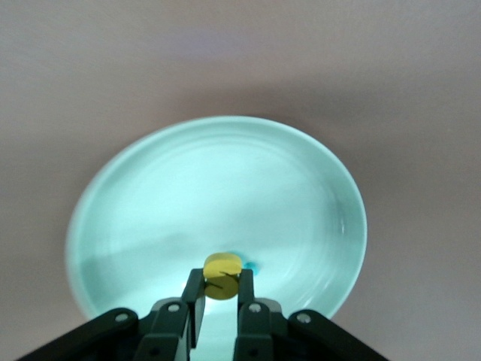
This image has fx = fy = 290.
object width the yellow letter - 0.02 m
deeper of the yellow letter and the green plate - The green plate
